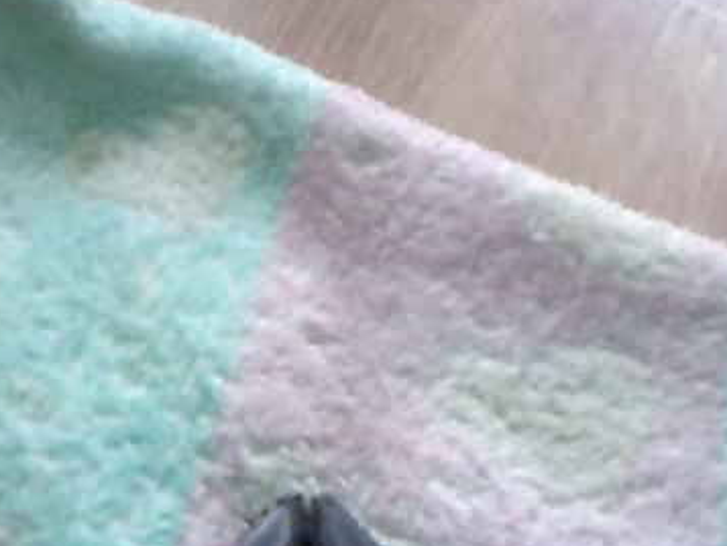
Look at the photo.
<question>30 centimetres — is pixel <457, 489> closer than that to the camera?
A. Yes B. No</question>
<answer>A</answer>
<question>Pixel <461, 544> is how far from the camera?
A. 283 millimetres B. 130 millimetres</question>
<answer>B</answer>
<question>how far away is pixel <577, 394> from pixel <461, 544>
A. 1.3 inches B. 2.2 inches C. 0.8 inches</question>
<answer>A</answer>
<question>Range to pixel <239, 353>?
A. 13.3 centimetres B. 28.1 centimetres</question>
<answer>A</answer>
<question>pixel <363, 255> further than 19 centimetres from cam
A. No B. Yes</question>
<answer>A</answer>
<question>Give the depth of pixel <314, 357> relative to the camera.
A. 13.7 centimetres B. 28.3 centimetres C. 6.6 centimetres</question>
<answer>A</answer>
